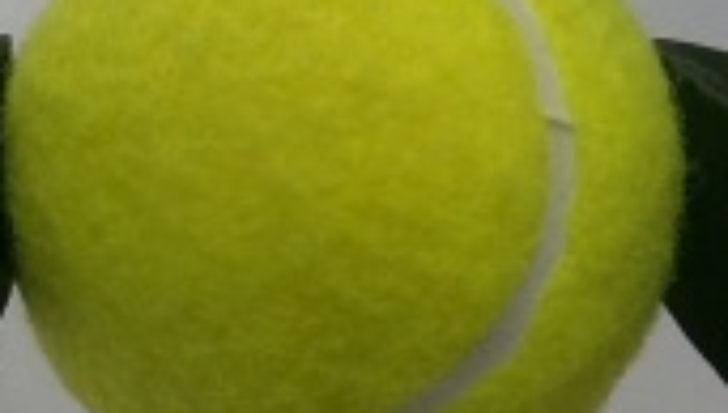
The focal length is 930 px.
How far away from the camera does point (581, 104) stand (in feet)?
0.28

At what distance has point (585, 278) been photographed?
0.277 feet

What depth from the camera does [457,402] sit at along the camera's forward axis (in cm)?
8.4

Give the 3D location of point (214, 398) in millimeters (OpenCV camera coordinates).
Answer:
(-14, 18, 85)

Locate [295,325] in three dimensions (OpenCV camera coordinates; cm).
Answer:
(-0.6, 1.0, 8.2)

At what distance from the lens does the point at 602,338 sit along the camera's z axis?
8.7cm

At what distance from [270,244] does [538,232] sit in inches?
0.92

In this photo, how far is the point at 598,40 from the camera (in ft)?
0.29

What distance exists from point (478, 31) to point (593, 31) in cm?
1.3

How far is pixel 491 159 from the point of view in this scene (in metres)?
0.08

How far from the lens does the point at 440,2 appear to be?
0.08m

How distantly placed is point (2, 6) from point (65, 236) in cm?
17.7

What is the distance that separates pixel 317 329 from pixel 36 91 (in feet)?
0.13

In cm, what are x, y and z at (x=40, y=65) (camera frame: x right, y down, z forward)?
(-3.4, -1.5, 9.2)

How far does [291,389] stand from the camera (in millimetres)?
83

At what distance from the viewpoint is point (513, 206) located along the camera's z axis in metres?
0.08
